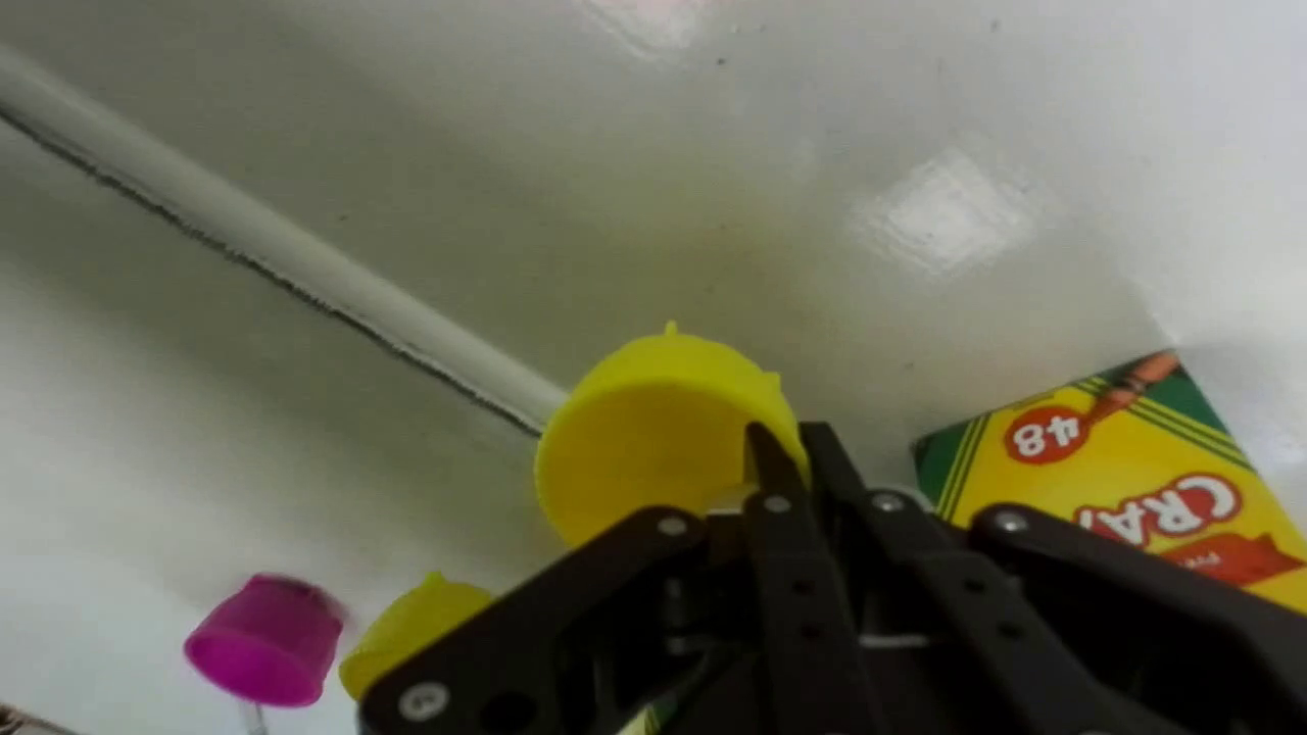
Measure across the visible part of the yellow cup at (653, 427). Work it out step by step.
Real size ≈ 5.9 cm
Edge pixels: (534, 464), (782, 388)
Size in the image = √((782 − 534)² + (464 − 388)²) = 259 px
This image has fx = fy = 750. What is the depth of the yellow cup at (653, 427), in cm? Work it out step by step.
Depth = focal length × real size ÷ size in the image = 750 × 5.9 ÷ 259 = 17.1 cm
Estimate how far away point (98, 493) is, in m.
0.300
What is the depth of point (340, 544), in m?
0.300
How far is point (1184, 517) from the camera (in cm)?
16.3
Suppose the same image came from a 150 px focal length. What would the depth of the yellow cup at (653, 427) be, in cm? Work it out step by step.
Depth = focal length × real size ÷ size in the image = 150 × 5.9 ÷ 259 = 3.4 cm
